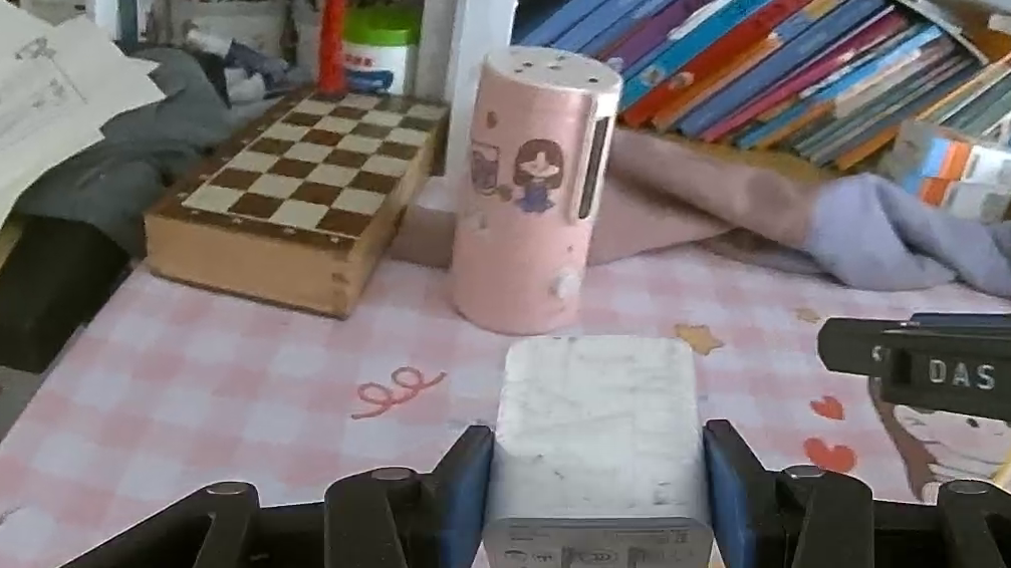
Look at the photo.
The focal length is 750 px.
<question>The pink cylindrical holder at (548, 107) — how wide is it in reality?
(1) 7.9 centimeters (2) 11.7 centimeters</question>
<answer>(1) 7.9 centimeters</answer>
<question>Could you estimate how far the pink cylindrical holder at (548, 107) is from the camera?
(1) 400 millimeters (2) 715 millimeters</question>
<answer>(1) 400 millimeters</answer>
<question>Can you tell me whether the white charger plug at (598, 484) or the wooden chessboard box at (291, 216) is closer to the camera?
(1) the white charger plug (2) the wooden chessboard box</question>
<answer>(1) the white charger plug</answer>
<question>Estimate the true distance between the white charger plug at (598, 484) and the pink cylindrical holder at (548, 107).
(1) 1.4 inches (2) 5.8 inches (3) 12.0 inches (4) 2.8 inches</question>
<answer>(3) 12.0 inches</answer>
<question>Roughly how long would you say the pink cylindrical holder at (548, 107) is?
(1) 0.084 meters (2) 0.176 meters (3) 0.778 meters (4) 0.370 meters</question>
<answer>(2) 0.176 meters</answer>
